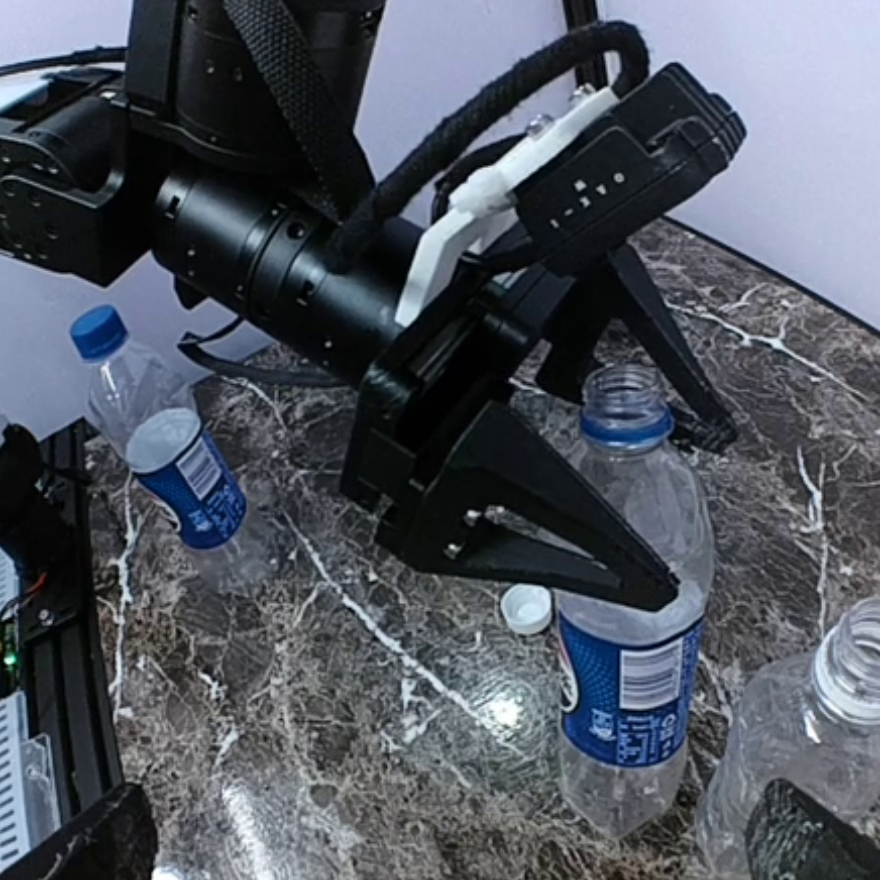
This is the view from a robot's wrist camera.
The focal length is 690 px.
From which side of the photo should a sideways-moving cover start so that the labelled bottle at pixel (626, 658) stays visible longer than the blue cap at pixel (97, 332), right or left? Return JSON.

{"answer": "left"}

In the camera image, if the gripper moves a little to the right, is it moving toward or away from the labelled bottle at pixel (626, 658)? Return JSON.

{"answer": "toward"}

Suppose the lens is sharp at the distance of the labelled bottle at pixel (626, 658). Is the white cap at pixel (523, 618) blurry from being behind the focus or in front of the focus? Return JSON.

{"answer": "behind the focus"}

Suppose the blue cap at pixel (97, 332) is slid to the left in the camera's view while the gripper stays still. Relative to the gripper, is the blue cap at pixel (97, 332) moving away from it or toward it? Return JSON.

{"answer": "away from it"}

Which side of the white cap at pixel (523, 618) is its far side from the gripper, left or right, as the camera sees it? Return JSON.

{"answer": "right"}

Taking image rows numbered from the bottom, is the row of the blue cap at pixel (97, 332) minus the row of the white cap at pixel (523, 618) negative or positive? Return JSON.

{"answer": "positive"}

